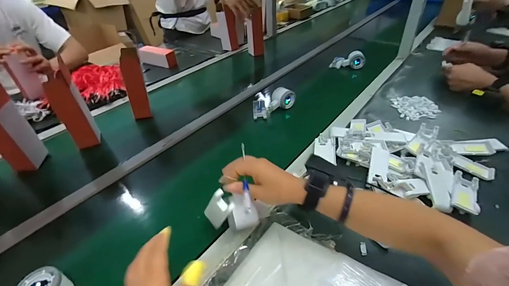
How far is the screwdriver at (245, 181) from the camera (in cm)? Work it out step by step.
Opposite edges: (241, 143), (249, 208)
Real span across the view ~ 11.1 cm
Apparent span = sqrt((249 - 241)**2 + (208 - 143)**2) = 65 px
Focal length ~ 260 px
Depth = focal length * real span / apparent span = 260 * 11.1 / 65 = 44.4 cm
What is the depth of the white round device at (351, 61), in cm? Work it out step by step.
Opposite edges: (329, 67), (364, 55)
Real span across the view ~ 15.1 cm
Apparent span = sqrt((364 - 329)**2 + (67 - 55)**2) = 37 px
Depth = focal length * real span / apparent span = 260 * 15.1 / 37 = 106.1 cm
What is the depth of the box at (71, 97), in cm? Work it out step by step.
Opposite edges: (56, 57), (100, 143)
Real span across the view ~ 24.9 cm
Apparent span = sqrt((100 - 56)**2 + (143 - 57)**2) = 97 px
Depth = focal length * real span / apparent span = 260 * 24.9 / 97 = 66.7 cm
